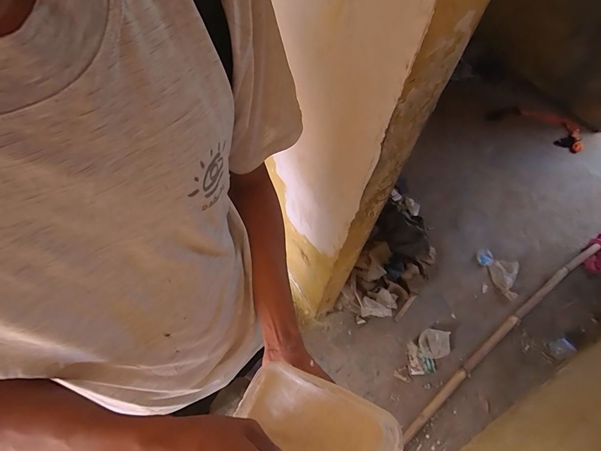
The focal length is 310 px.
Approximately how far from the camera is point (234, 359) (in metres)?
0.45

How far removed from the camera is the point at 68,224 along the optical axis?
7.80 inches

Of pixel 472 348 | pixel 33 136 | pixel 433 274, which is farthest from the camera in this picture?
pixel 433 274

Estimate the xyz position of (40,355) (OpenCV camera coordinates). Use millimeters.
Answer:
(-223, 112, 257)

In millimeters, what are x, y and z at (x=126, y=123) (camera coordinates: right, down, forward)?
(-107, -62, 187)

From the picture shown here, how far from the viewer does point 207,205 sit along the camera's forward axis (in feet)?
0.92

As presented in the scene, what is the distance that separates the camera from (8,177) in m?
0.16

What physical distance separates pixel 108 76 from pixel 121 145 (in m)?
0.04

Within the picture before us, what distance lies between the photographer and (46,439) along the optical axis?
0.25 metres

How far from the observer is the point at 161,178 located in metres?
0.23

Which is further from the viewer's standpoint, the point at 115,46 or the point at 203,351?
the point at 203,351

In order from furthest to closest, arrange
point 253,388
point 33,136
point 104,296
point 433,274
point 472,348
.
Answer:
1. point 433,274
2. point 472,348
3. point 253,388
4. point 104,296
5. point 33,136

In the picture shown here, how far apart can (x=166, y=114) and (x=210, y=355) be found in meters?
0.32

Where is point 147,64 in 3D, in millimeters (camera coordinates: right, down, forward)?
(-92, -96, 185)

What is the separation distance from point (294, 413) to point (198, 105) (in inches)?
14.09

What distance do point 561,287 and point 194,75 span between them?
1.80m

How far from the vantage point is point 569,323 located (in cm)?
140.0

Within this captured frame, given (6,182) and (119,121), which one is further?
(119,121)

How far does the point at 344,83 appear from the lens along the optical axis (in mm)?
507

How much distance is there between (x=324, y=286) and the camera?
42.13 inches

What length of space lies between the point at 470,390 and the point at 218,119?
4.927ft

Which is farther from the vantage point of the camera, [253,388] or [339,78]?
[339,78]

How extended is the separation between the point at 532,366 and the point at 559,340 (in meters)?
0.21
